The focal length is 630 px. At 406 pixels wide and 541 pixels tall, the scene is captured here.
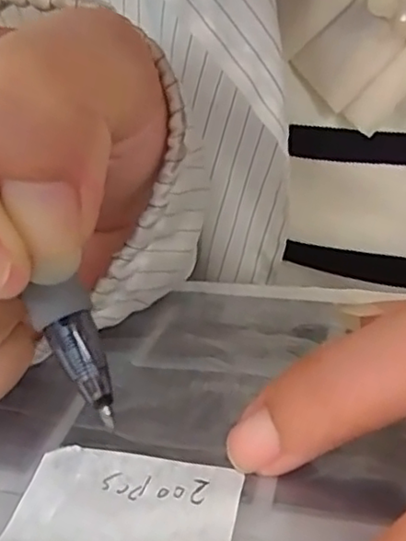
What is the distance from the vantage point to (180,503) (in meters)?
0.111

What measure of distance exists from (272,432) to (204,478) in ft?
0.054

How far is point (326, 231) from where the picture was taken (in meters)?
0.206

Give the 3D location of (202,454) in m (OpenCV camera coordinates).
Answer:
(0.000, 0.036, 0.121)

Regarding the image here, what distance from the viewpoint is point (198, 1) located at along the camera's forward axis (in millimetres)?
163

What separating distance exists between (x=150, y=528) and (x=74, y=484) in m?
0.018

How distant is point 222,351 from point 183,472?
38mm

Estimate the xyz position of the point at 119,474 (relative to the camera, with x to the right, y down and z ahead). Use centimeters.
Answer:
(-1.6, 3.9, 11.8)

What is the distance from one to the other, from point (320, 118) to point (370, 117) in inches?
0.58

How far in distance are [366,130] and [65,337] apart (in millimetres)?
121

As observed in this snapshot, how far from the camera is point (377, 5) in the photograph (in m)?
0.173

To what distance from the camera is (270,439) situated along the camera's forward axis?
0.361ft

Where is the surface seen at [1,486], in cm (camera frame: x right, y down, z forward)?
(-4.0, 4.3, 12.2)

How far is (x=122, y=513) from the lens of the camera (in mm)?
111

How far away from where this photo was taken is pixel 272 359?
14.5cm

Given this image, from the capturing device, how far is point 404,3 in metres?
0.172

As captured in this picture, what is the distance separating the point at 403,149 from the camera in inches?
7.76
